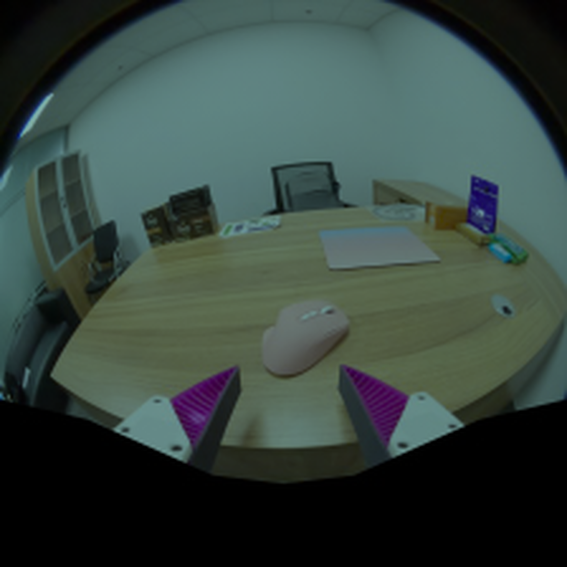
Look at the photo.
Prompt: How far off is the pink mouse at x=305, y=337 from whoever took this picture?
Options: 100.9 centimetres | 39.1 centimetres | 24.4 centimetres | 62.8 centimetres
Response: 24.4 centimetres

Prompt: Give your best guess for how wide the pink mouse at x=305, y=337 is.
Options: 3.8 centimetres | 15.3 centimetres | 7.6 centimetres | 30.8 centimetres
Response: 7.6 centimetres

